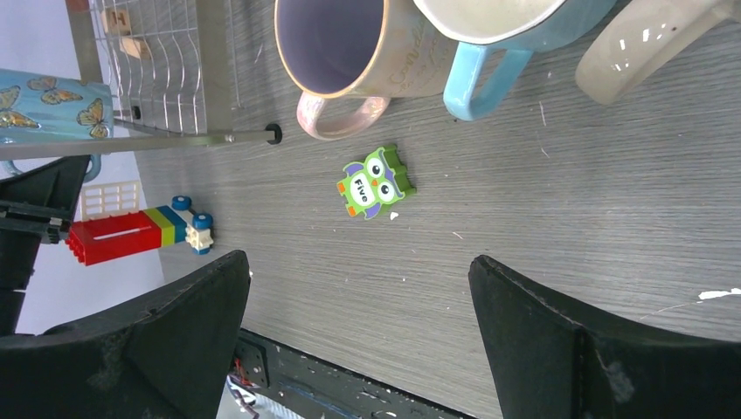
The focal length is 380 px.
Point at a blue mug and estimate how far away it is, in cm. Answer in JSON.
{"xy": [523, 28], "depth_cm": 14.8}
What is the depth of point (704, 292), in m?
0.22
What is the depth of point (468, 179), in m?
0.30
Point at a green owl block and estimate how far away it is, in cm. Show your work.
Location: (374, 187)
Edge pixels: (363, 162), (387, 210)
Span in the image = sqrt((387 - 363)**2 + (210 - 162)**2) = 54 px
Real span ~ 4.8 cm
Depth = focal length * real span / span in the image = 380 * 4.8 / 54 = 33.8 cm
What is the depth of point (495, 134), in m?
0.28
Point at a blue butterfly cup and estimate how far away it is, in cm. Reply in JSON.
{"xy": [55, 108], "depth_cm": 41.1}
